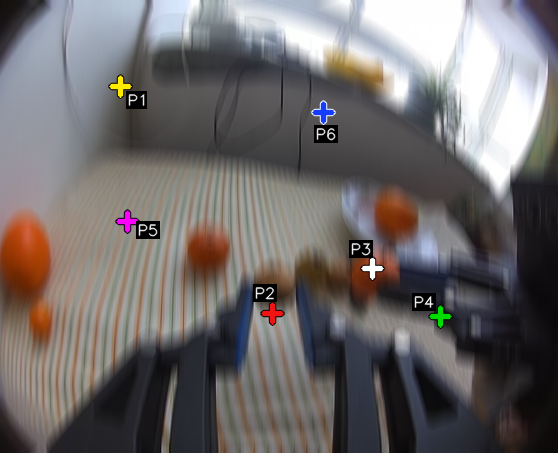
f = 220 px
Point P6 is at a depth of 0.404 m.
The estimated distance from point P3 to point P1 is 0.471 m.
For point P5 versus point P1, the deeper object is point P1.
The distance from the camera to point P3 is 0.129 m.
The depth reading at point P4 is 0.085 m.
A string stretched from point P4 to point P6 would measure 0.441 m.
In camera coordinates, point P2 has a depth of 0.173 m.
